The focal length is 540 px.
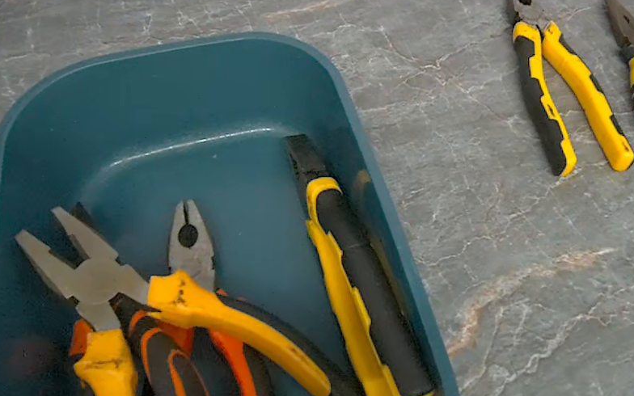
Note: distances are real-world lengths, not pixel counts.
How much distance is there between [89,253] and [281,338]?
0.09 meters

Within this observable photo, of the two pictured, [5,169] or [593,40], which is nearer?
[5,169]

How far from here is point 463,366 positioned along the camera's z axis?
0.27m

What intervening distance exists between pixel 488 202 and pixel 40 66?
0.31 metres

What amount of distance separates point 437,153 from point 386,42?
0.336ft

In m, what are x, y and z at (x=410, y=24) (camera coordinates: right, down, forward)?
(0.074, -0.125, 0.407)

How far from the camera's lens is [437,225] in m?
0.31

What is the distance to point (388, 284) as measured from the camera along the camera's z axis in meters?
0.23

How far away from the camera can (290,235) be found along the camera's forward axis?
31.0cm

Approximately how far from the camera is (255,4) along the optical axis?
1.385 ft

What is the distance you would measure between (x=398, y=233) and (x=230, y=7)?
0.847 ft

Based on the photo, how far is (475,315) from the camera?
0.28m

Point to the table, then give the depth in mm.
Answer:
(531,320), 281 mm

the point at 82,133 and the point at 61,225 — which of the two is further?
the point at 82,133

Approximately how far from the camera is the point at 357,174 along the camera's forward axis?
26.9 centimetres

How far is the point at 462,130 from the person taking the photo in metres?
0.35

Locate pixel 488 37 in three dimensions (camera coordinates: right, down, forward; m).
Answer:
(0.133, -0.116, 0.399)

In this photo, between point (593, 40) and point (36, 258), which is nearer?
point (36, 258)

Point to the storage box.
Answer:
[196, 69]
